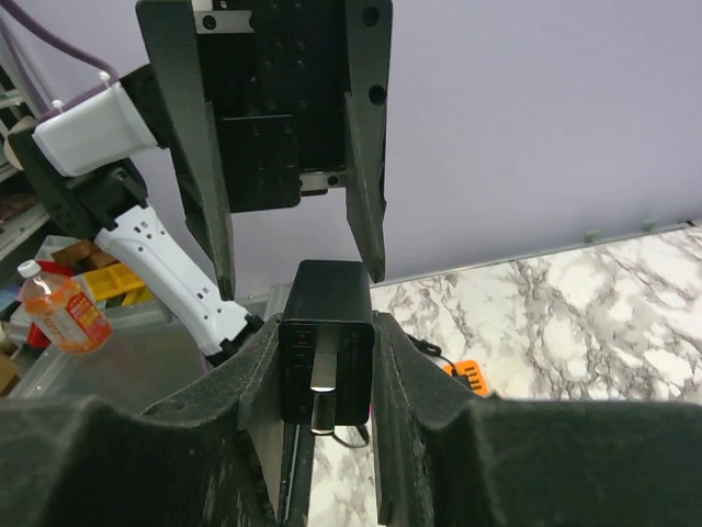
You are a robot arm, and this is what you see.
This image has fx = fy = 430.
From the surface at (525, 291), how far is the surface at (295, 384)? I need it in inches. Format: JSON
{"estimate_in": 25.4}
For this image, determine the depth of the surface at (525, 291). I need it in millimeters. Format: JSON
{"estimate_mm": 692}
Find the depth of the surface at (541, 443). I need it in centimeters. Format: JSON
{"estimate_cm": 3.1}
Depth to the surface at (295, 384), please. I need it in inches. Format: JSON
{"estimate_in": 4.6}
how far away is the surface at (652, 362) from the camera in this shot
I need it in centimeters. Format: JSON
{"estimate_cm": 53.4}
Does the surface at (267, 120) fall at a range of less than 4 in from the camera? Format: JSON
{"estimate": false}
